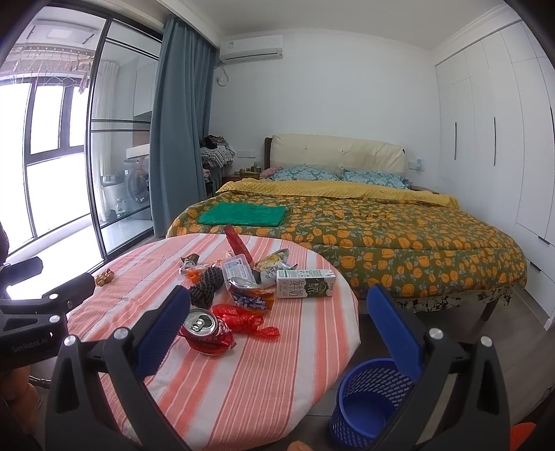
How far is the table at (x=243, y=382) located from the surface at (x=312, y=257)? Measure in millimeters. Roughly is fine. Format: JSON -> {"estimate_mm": 422}
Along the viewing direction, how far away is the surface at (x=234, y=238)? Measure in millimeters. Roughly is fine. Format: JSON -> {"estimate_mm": 521}
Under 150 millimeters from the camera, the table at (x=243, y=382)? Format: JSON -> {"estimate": false}
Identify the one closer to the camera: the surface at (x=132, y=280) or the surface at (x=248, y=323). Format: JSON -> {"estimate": "surface at (x=248, y=323)"}
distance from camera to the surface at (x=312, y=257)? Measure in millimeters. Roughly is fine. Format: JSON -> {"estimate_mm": 610}
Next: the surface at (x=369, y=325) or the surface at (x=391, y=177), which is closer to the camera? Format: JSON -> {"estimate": "surface at (x=369, y=325)"}
